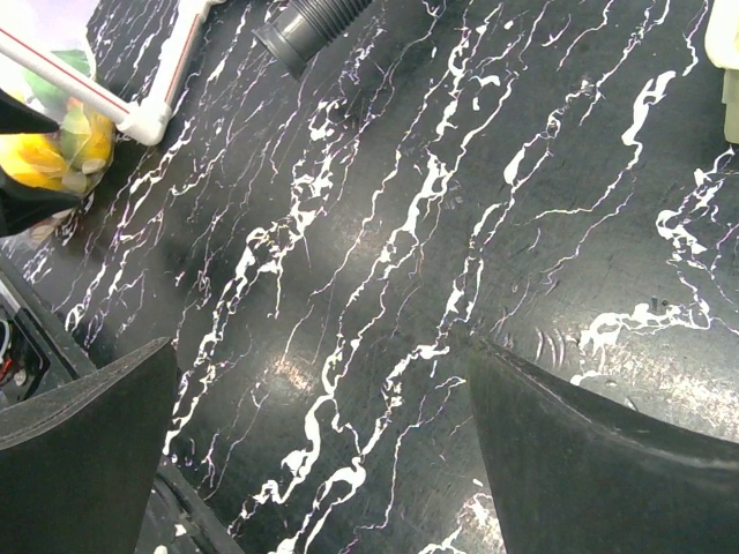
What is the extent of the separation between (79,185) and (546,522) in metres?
0.644

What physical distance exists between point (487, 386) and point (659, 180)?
242 millimetres

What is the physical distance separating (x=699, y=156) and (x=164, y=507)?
46.6cm

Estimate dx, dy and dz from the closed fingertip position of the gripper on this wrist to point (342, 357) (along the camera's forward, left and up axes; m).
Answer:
(0.224, 0.006, -0.039)

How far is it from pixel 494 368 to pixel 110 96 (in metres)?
0.523

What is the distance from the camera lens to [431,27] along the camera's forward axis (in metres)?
0.427

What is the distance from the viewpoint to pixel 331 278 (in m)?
0.397

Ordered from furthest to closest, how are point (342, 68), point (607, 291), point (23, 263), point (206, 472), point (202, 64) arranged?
point (23, 263) → point (202, 64) → point (342, 68) → point (206, 472) → point (607, 291)

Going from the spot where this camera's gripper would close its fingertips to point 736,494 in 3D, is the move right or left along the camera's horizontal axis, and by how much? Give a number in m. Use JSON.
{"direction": "right", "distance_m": 0.052}

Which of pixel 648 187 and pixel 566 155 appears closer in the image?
pixel 648 187

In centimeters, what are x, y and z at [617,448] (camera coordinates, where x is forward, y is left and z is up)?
(7.5, -3.6, -2.5)

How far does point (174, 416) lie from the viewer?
0.433 meters

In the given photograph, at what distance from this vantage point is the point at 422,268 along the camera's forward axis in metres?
0.364

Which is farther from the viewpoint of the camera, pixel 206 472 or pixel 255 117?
pixel 255 117

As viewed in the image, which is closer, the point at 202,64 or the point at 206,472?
the point at 206,472

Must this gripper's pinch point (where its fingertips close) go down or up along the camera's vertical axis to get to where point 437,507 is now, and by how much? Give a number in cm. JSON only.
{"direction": "down", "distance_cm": 12.2}

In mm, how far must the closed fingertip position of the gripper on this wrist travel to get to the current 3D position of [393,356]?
212

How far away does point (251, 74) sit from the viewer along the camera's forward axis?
52.2cm

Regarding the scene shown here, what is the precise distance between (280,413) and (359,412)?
0.070 meters

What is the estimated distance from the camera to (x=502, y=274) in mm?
336

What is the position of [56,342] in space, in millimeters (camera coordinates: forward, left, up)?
(551, 365, -76)

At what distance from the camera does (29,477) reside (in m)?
0.070

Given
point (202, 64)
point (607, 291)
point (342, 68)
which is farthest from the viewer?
point (202, 64)

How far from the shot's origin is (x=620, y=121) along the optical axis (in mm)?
330

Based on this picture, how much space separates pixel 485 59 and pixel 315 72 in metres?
0.166

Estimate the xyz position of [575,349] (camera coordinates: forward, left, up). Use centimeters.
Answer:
(30.3, -12.0, -4.2)

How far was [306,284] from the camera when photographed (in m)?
0.407
